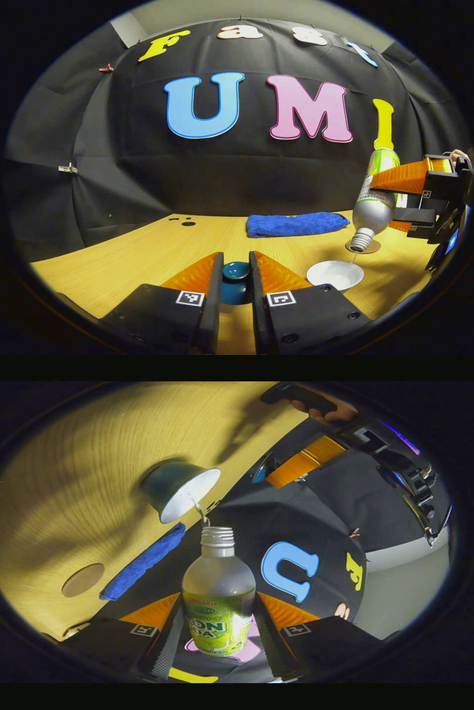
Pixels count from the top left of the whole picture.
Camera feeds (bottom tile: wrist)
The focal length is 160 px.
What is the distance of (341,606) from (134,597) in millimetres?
982

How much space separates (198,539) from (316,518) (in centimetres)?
64.7

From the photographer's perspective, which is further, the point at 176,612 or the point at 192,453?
the point at 192,453

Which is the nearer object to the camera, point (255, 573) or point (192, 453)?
point (192, 453)

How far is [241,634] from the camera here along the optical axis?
0.389ft

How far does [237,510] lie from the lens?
76.4 centimetres

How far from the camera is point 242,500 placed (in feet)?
2.488

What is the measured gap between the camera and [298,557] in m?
0.678

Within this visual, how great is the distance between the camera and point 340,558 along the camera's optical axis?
2.487ft

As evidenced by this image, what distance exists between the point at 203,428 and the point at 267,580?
1.965 ft

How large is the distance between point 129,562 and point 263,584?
48.1cm

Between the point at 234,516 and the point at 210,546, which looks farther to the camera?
the point at 234,516

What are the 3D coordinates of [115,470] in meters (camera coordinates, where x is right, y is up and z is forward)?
(-0.079, 0.048, 0.074)

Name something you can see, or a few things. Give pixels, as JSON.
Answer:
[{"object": "tilted water bottle", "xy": [218, 596]}, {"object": "teacup", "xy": [181, 490]}]

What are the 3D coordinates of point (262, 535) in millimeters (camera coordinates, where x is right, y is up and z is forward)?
(115, -19, 712)

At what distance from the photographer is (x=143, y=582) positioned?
48.1 cm

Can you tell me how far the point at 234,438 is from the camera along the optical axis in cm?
17.6

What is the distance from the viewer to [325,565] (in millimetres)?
698
